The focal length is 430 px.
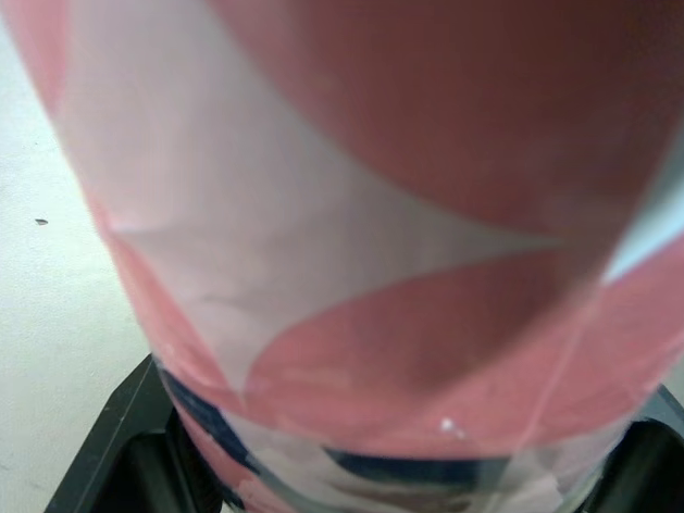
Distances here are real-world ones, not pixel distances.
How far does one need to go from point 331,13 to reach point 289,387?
0.064 m

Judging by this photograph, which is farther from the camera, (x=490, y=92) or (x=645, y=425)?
(x=490, y=92)

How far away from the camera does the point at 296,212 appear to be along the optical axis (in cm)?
7.4

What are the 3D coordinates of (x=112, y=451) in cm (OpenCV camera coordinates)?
(-3.2, 2.8, 6.0)

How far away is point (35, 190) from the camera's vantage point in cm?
11.4

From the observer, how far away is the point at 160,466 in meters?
0.063

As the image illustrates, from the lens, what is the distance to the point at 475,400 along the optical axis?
5.3cm

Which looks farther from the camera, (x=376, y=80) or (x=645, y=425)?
(x=376, y=80)

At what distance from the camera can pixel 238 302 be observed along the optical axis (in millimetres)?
70

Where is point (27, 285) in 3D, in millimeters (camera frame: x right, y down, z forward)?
(-80, 7, 108)

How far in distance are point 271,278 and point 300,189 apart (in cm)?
2.4

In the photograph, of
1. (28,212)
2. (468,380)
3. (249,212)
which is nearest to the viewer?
(468,380)

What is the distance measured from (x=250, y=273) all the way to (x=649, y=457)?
67 mm

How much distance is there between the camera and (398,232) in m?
0.091

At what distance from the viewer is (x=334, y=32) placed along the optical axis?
7.6 cm

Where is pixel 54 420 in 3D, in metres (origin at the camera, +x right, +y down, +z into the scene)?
(-0.068, 0.039, 0.101)

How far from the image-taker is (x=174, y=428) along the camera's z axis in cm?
6.4

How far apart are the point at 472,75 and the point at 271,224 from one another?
0.044m

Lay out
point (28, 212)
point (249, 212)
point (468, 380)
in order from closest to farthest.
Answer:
point (468, 380) → point (249, 212) → point (28, 212)

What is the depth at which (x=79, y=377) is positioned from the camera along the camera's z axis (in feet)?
0.342

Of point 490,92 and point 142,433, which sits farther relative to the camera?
point 490,92

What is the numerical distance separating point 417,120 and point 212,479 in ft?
0.246

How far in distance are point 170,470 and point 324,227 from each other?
0.148 feet
